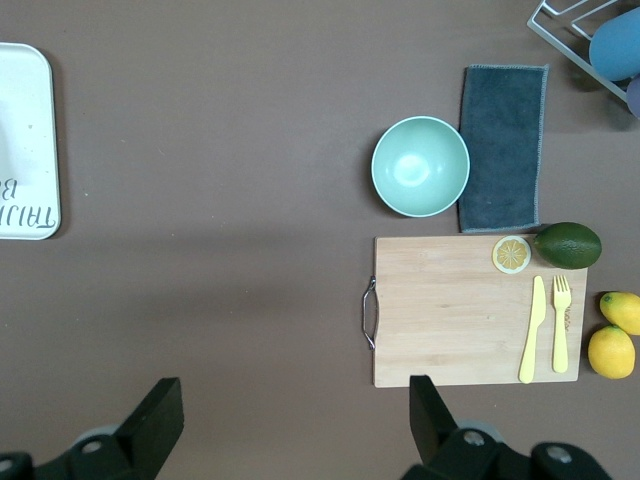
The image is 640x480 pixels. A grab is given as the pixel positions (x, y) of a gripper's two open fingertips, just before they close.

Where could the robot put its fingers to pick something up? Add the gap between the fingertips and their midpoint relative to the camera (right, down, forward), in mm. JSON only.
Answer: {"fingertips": [[553, 273], [571, 214]], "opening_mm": 87, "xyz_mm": [341, 4, 546]}

